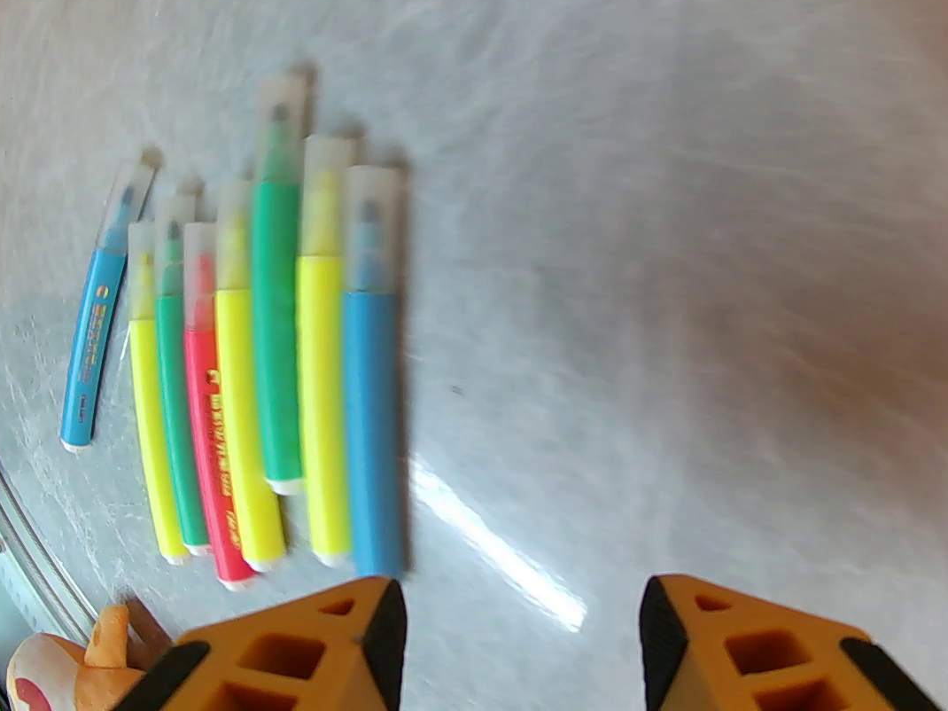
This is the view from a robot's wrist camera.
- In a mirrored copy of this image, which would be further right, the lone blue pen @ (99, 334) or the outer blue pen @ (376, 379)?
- The lone blue pen.
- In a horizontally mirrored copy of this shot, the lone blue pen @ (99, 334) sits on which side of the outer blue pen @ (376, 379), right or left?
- Right.
